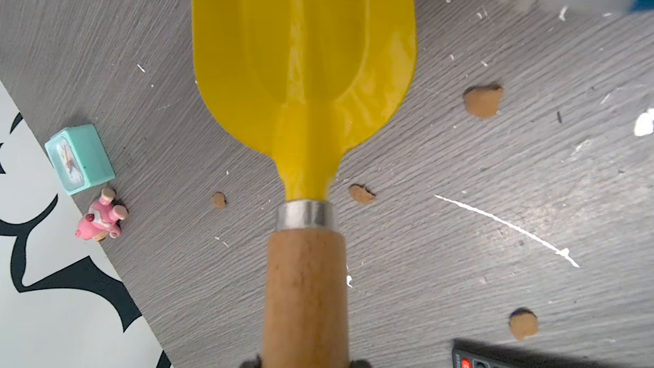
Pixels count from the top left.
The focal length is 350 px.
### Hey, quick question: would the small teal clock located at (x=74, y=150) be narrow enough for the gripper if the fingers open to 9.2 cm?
Yes

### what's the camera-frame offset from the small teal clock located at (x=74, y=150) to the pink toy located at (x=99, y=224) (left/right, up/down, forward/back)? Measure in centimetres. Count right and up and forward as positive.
[+0.7, -7.2, +3.2]

